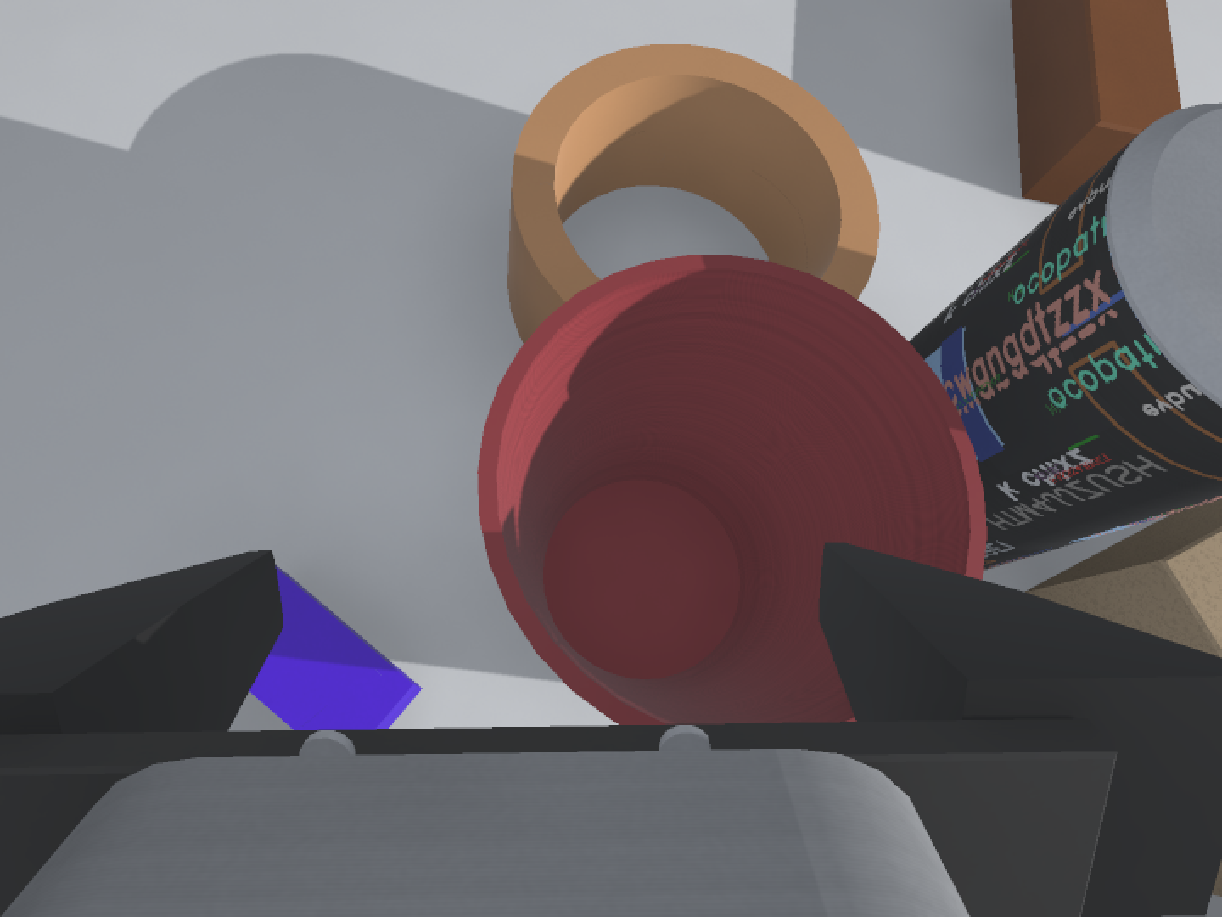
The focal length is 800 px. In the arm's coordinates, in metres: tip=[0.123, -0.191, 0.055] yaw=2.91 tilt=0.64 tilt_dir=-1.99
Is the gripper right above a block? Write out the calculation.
Block: pixel (328, 671)
Spot straight below the gripper: (540, 606)
Error right in the picture: about -0.046 m
Error up in the picture: about -0.011 m
Picture right, in the arm's axes = (cos(yaw), sin(yaw)) = (cos(2.91), sin(2.91)) = (-0.973, 0.230)
Picture up, in the arm's axes = (-sin(yaw), cos(yaw)) = (-0.230, -0.973)
Move = error right * picture right + error up * picture up = -0.046 * (-0.973, 0.230) + (-0.011) * (-0.230, -0.973) = (0.047, 0.000) m
Goal = tip + move = (0.123, -0.191) + (0.047, 0.000) = (0.170, -0.191) m
Length of the move = sqrt(0.047^2 + 0.000^2) = 0.047 m
Lined up (within 0.02 m)? 0.047 >= 0.02, so no
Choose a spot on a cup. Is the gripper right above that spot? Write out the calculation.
Cup: pixel (713, 484)
Spot straight below the gripper: (540, 606)
Error right in the picture: about 0.049 m
Error up in the picture: about 0.038 m
Picture right, in the arm's axes = (cos(yaw), sin(yaw)) = (cos(2.91), sin(2.91)) = (-0.973, 0.230)
Picture up, in the arm's axes = (-sin(yaw), cos(yaw)) = (-0.230, -0.973)
Move = error right * picture right + error up * picture up = 0.049 * (-0.973, 0.230) + 0.038 * (-0.230, -0.973) = (-0.056, -0.026) m
Goal = tip + move = (0.123, -0.191) + (-0.056, -0.026) = (0.067, -0.217) m
Length of the move = sqrt((-0.056)^2 + (-0.026)^2) = 0.062 m
Lined up (within 0.02 m)? 0.062 >= 0.02, so no
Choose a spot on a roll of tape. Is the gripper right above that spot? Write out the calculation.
Roll of tape: pixel (691, 146)
Spot straight below the gripper: (540, 606)
Error right in the picture: about 0.046 m
Error up in the picture: about 0.144 m
Picture right, in the arm's axes = (cos(yaw), sin(yaw)) = (cos(2.91), sin(2.91)) = (-0.973, 0.230)
Picture up, in the arm's axes = (-sin(yaw), cos(yaw)) = (-0.230, -0.973)
Move = error right * picture right + error up * picture up = 0.046 * (-0.973, 0.230) + 0.144 * (-0.230, -0.973) = (-0.078, -0.130) m
Goal = tip + move = (0.123, -0.191) + (-0.078, -0.130) = (0.045, -0.321) m
Length of the move = sqrt((-0.078)^2 + (-0.130)^2) = 0.152 m
Lined up (within 0.02 m)? 0.152 >= 0.02, so no
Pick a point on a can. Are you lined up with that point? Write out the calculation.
Can: pixel (1098, 350)
Spot straight below the gripper: (540, 606)
Error right in the picture: about 0.091 m
Error up in the picture: about 0.037 m
Picture right, in the arm's axes = (cos(yaw), sin(yaw)) = (cos(2.91), sin(2.91)) = (-0.973, 0.230)
Picture up, in the arm's axes = (-sin(yaw), cos(yaw)) = (-0.230, -0.973)
Move = error right * picture right + error up * picture up = 0.091 * (-0.973, 0.230) + 0.037 * (-0.230, -0.973) = (-0.097, -0.015) m
Goal = tip + move = (0.123, -0.191) + (-0.097, -0.015) = (0.026, -0.206) m
Length of the move = sqrt((-0.097)^2 + (-0.015)^2) = 0.098 m
Lined up (within 0.02 m)? 0.098 >= 0.02, so no
